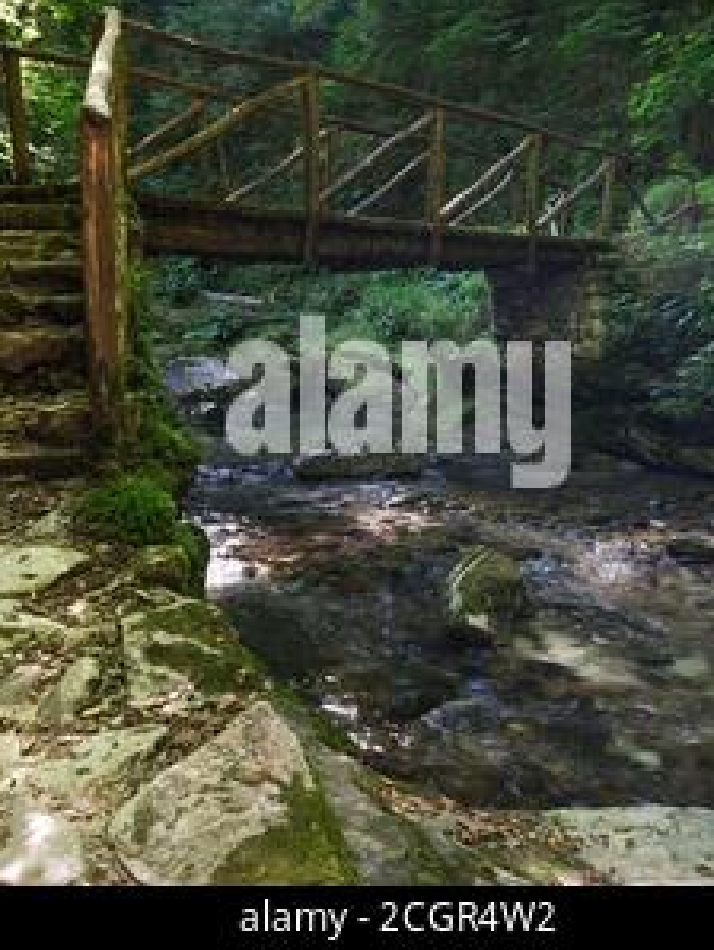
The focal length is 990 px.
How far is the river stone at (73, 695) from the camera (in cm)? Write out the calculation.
Endpoints: (99, 660), (42, 723)
True size ≈ 23.4 cm
Size in the image = sqrt((99 - 42)^2 + (723 - 660)^2) = 85 px
Depth = focal length * true size / size in the image = 990 * 23.4 / 85 = 272.5 cm
